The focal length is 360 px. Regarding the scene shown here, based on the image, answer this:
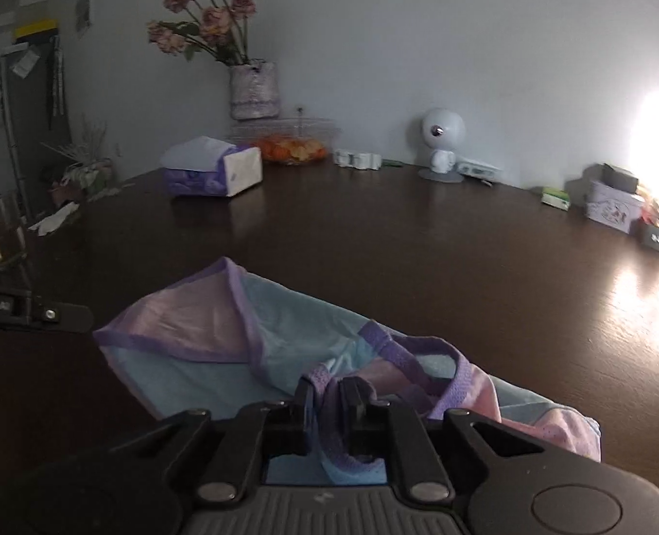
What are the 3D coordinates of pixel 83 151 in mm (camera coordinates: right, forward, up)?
(-1766, 2093, 886)

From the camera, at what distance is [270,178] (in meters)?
0.65

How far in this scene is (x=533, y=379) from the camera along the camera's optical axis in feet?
0.67

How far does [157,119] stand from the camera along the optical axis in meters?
1.40

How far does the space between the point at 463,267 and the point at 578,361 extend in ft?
0.49

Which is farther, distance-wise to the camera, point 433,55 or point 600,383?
point 433,55

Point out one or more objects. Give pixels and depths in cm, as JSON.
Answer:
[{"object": "garment", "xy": [238, 343], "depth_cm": 24.2}, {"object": "fruit container", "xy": [294, 146], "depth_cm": 74.6}]

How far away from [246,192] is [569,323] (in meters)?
0.49

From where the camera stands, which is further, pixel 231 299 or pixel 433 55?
pixel 433 55

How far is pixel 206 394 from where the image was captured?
199 millimetres

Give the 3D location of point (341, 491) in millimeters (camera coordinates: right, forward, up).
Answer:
(2, 53, -37)

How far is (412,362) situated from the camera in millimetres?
165

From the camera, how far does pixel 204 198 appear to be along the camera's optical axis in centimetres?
55.9

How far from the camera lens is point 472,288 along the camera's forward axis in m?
0.30

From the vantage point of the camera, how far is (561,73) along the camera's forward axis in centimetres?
48.2

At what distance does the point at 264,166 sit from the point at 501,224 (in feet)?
1.61

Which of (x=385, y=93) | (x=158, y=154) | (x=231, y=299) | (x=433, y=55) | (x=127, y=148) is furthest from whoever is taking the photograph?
(x=127, y=148)

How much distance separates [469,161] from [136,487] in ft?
2.39
